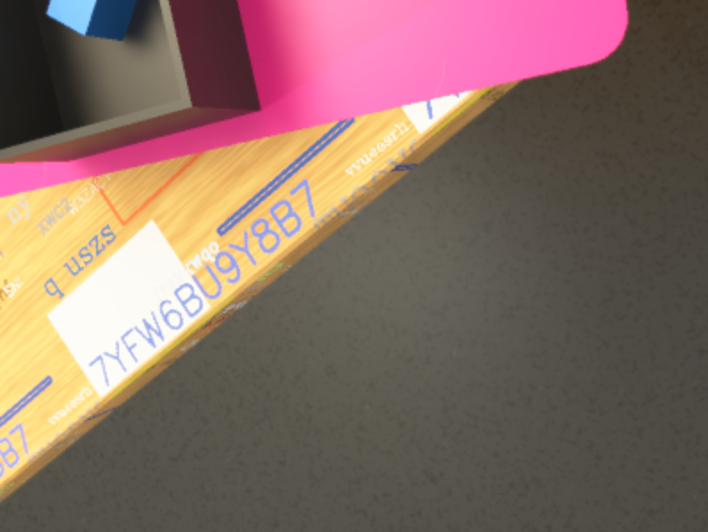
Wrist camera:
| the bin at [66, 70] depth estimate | 435mm |
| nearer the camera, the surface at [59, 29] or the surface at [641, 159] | The surface at [59, 29] |
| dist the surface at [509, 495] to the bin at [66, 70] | 868mm |
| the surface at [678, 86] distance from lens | 995mm |
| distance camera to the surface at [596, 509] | 1095mm |
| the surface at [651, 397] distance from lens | 1050mm |
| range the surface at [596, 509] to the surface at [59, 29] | 890mm |
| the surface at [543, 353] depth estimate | 1099mm |
